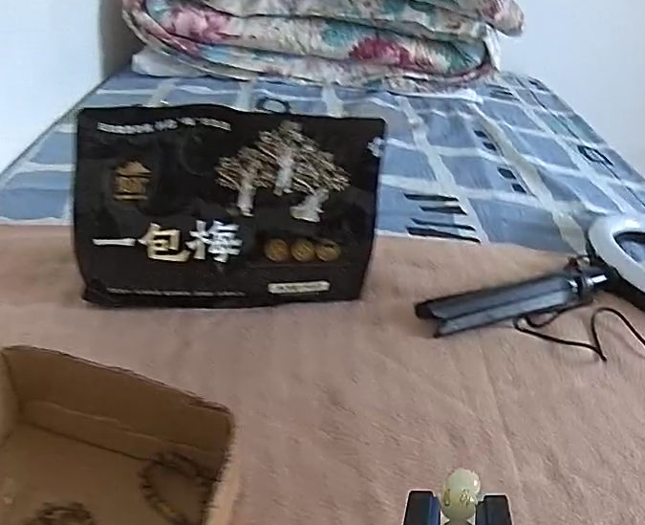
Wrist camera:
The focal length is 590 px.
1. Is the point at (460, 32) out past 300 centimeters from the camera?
No
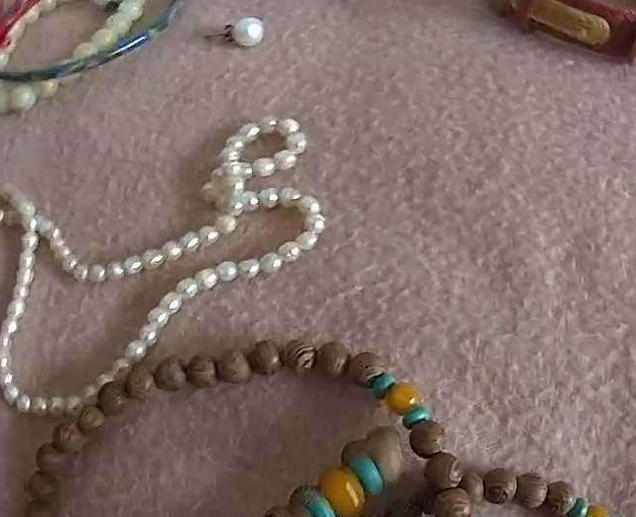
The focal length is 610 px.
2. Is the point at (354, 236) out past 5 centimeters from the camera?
Yes
